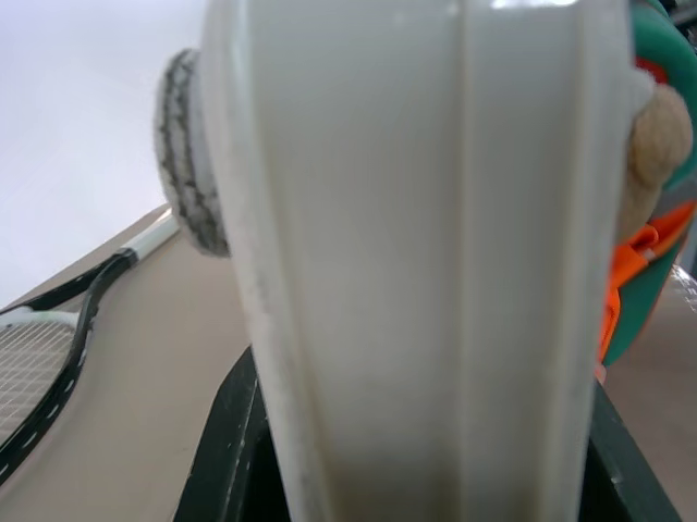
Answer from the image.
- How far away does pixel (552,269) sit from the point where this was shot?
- 5.9 cm.
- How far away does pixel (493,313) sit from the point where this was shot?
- 6.1 cm.
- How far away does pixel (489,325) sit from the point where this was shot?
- 6.2 cm.
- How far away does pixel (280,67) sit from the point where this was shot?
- 5.3 cm.
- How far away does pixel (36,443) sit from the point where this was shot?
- 32.9 cm.
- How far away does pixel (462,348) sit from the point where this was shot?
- 6.2 cm.
